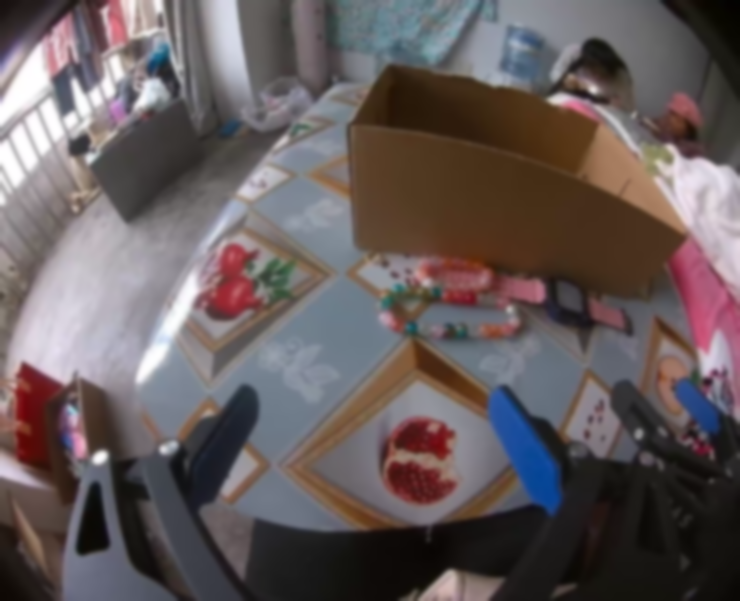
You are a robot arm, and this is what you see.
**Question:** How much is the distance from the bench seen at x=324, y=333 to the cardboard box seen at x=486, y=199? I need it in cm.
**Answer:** 14.3 cm or so.

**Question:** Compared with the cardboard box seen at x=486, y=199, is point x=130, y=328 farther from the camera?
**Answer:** Yep.

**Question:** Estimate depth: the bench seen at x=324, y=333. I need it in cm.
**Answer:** 19.9 cm, roughly.

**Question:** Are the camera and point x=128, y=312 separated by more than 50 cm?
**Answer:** Yep.

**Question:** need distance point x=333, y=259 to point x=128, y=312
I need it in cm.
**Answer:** About 96.1 cm.

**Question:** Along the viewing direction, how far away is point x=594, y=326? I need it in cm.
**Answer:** That's 20.0 cm.

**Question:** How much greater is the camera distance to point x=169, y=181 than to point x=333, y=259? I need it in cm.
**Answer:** 81.0 cm behind.

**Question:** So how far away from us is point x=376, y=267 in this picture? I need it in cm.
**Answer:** About 22.6 cm from the camera.

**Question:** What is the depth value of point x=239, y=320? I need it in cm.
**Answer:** Estimated at 20.4 cm.

